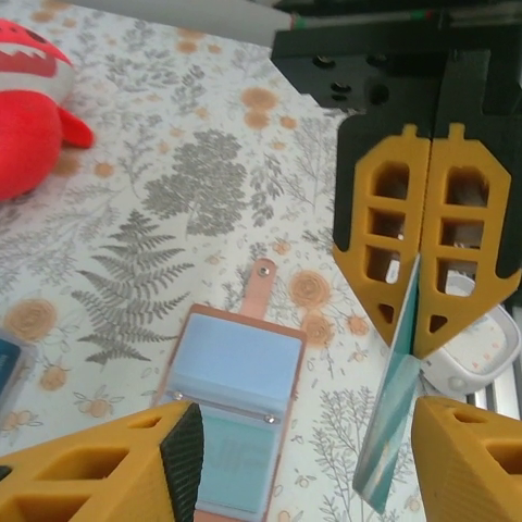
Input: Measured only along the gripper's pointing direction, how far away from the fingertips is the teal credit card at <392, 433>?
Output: 1.1 cm
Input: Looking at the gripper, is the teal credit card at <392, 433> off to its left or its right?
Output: right
